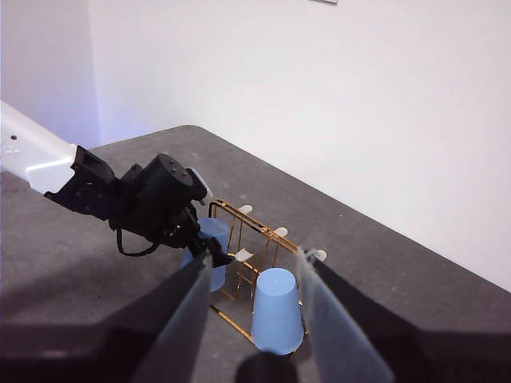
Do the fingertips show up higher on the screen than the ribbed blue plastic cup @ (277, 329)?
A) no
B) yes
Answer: B)
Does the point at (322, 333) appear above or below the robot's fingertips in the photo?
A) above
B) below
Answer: B)
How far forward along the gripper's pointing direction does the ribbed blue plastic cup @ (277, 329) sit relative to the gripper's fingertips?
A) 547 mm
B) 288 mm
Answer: B)
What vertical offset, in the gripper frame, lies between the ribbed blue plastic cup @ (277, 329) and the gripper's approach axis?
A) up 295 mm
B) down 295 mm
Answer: B)
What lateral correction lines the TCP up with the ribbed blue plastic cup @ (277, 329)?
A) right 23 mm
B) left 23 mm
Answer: A)
